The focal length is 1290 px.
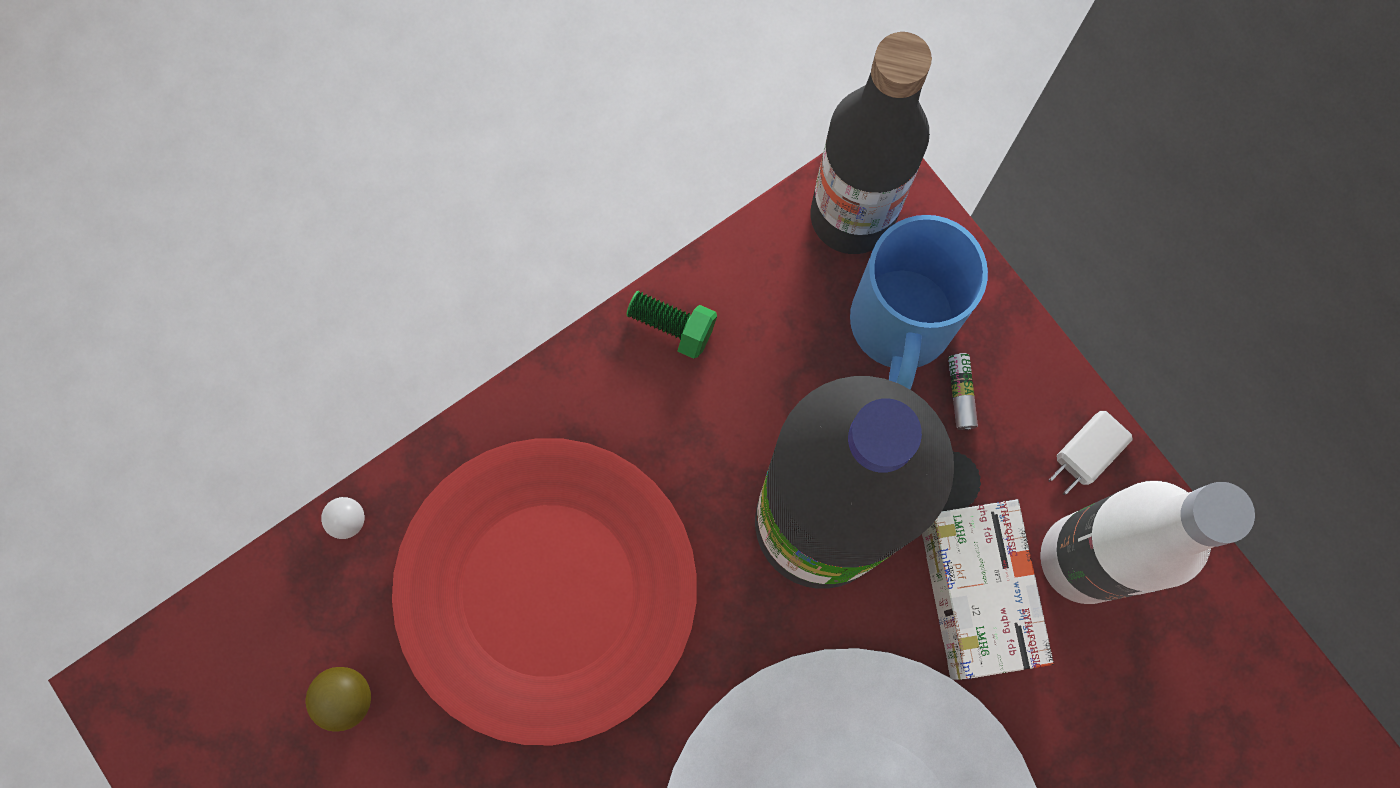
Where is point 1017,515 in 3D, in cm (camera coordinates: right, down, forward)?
(19.9, 7.6, 80.8)

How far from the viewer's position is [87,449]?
1564 mm

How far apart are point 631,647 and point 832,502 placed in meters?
0.28

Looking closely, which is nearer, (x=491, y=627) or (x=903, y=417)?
(x=903, y=417)

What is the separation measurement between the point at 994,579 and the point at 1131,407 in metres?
0.77

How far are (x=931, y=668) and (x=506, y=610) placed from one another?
0.28m

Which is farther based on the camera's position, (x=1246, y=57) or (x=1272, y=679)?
(x=1246, y=57)

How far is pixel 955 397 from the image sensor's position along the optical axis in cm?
86.8

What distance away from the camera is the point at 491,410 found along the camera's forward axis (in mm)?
877

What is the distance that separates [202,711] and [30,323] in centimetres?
96.4

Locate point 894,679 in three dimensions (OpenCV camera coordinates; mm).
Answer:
(124, 181, 821)

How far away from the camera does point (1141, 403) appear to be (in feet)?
4.82

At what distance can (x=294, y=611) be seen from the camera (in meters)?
0.85

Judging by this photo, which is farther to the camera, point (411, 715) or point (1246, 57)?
point (1246, 57)

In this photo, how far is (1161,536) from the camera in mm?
674

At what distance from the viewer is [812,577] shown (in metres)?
0.78

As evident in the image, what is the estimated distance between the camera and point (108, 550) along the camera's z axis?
1.54 metres
